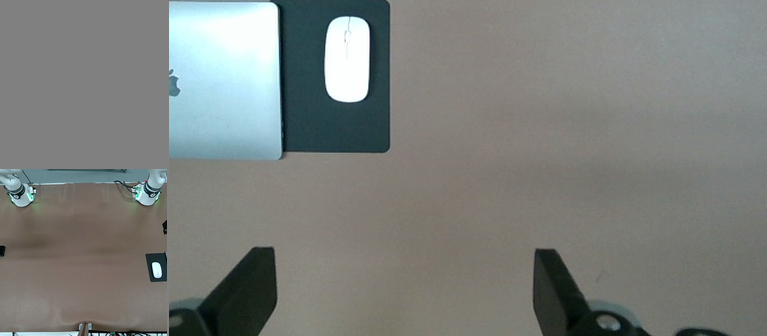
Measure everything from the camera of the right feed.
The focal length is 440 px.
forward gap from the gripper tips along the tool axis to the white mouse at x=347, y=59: 17 inches
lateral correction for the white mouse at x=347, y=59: left
